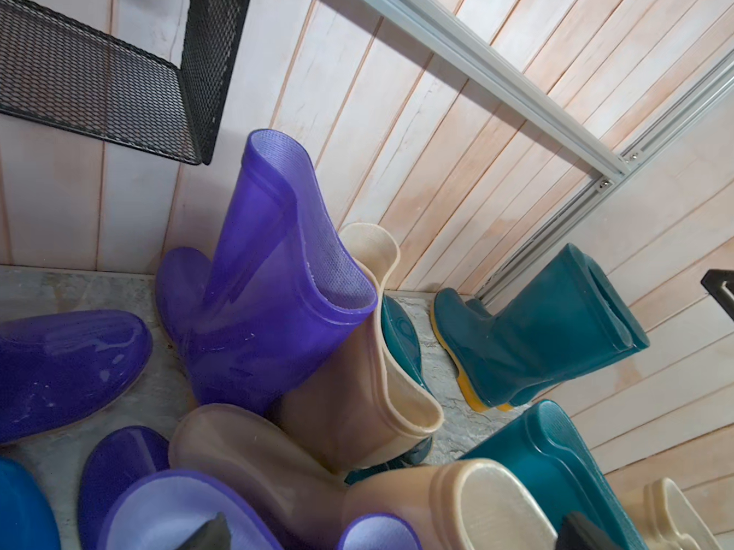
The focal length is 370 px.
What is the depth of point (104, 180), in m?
0.365
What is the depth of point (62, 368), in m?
0.306
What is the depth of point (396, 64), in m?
0.397
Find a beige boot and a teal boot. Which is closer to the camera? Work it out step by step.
Beige boot: at (357, 413), depth ≈ 25.9 cm
Teal boot: at (565, 329), depth ≈ 52.7 cm
Compare the depths: 25.9 < 52.7
Closer: beige boot
